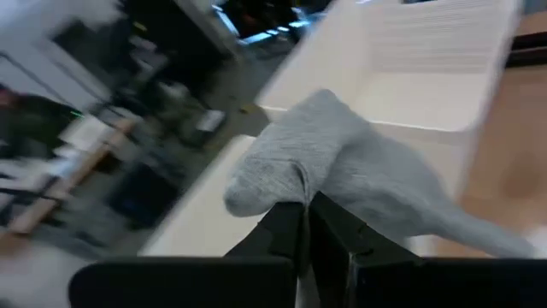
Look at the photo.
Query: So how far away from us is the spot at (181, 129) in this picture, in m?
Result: 3.694
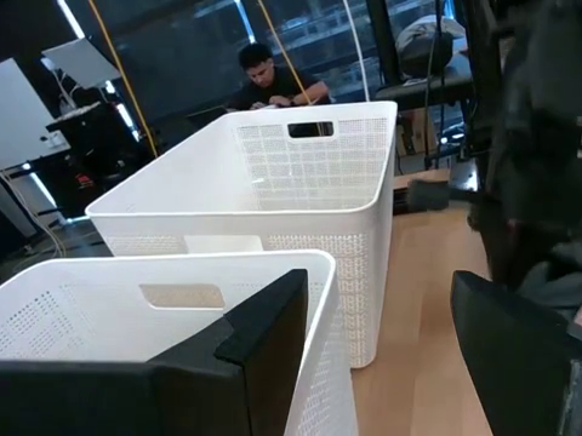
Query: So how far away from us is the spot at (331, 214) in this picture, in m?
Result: 0.329
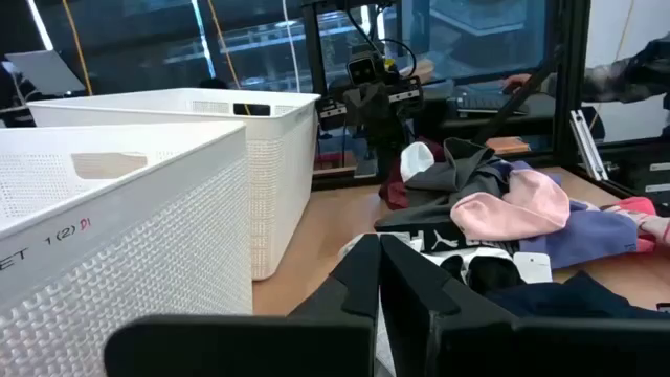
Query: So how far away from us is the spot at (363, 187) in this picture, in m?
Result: 0.754
